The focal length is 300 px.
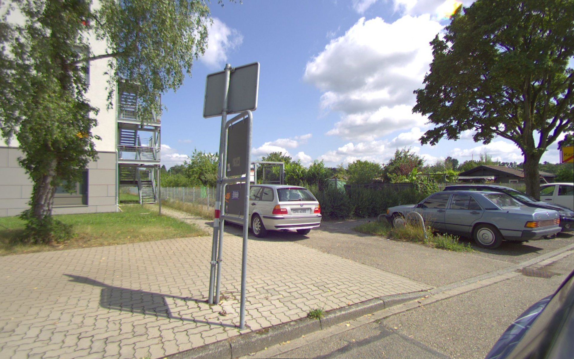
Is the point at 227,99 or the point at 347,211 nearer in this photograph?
the point at 227,99

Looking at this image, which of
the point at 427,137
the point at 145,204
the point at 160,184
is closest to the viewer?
the point at 427,137

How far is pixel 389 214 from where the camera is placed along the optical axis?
33.0 ft

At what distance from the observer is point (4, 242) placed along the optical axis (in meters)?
6.38

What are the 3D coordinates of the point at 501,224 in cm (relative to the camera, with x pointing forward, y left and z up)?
(710, -521, -111)

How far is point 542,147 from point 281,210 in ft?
34.1

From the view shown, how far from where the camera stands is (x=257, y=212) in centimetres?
829

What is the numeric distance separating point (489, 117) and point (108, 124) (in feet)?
62.2

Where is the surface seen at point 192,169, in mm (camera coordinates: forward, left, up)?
(33913, 10385, 754)

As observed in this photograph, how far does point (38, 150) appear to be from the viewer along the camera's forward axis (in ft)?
20.0

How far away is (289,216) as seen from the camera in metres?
7.56

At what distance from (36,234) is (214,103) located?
5.51m

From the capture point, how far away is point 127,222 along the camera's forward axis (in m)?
10.9

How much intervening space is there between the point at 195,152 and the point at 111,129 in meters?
20.1

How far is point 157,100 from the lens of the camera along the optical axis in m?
7.13

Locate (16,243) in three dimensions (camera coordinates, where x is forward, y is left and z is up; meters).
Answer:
(6.33, 5.68, -1.38)

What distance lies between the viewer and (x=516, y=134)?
11.4m

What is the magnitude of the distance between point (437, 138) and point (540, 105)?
4.77 m

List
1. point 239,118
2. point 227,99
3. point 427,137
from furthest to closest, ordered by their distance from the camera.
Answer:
point 427,137, point 227,99, point 239,118

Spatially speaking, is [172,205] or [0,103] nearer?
[0,103]

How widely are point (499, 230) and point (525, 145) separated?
6.41 meters

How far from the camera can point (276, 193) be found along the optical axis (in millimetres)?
9317

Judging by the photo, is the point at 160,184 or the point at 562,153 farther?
the point at 160,184
